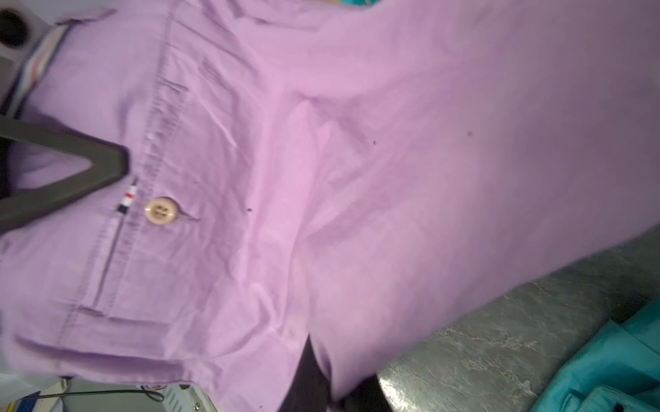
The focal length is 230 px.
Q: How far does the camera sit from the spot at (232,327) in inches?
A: 5.0 inches.
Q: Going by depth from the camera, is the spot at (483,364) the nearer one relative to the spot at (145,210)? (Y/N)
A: N.
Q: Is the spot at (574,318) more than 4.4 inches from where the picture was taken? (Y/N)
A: Y.
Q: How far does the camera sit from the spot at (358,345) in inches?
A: 3.1 inches.
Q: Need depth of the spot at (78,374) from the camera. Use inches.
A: 4.9 inches.
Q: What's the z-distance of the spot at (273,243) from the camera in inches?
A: 5.1 inches.
